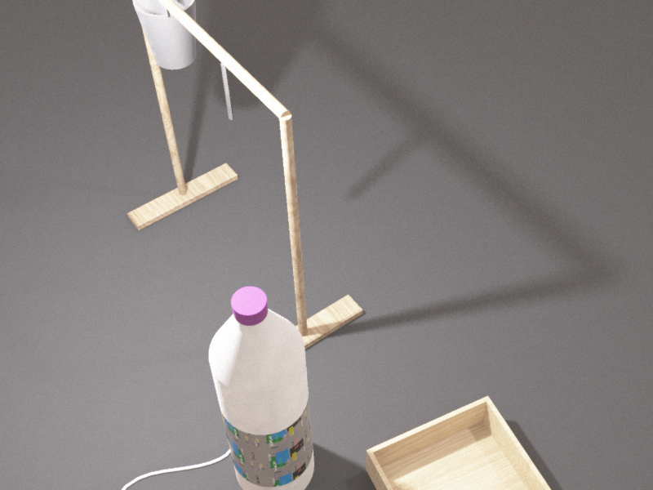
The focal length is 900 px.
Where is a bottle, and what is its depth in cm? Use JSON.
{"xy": [264, 395], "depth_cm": 80.5}
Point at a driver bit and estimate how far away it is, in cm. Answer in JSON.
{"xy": [227, 91], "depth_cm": 92.3}
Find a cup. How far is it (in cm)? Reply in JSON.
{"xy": [167, 33], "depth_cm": 98.3}
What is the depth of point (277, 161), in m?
1.311
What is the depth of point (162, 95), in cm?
111.6
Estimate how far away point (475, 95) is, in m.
1.390
